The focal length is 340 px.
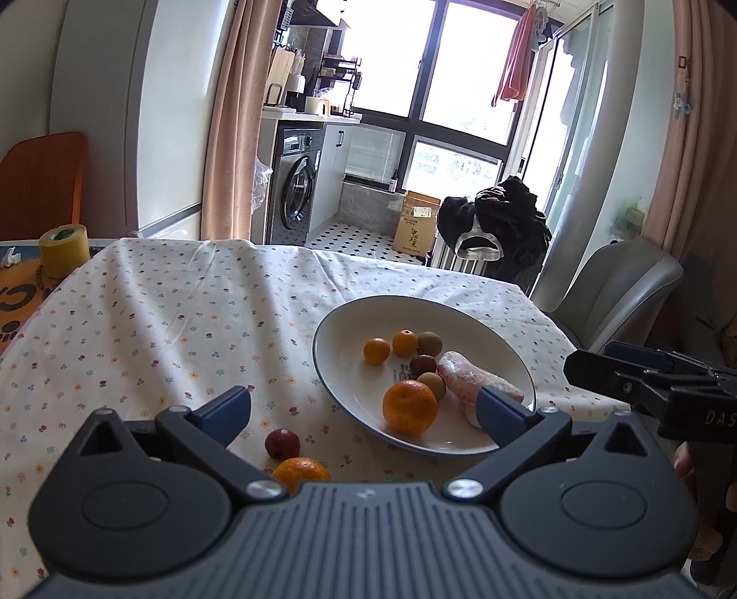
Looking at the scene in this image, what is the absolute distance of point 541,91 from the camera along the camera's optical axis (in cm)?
168.3

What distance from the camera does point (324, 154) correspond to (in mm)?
2101

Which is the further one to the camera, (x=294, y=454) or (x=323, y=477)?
(x=294, y=454)

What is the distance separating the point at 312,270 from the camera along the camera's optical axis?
0.470 m

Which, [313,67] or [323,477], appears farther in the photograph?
[313,67]

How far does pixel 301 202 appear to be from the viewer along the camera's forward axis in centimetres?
193.4

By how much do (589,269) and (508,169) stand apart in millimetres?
1636

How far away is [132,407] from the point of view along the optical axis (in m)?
0.216

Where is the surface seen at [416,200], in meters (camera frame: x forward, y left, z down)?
(2.430, -0.377, -0.794)

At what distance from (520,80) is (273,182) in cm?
154.6

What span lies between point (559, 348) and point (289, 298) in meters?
0.376

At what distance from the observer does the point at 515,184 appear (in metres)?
1.180

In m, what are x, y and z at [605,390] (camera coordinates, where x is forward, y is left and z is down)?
(0.145, -0.127, 0.044)

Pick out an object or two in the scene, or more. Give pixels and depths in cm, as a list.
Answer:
- plate (342, 318): 32.8 cm
- tablecloth (161, 322): 30.7 cm
- tangerine (301, 471): 18.4 cm

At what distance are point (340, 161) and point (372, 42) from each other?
114.5 cm

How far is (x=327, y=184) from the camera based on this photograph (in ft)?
7.686

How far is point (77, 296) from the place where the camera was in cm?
29.4

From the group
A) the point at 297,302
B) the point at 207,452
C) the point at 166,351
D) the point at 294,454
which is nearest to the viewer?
the point at 207,452
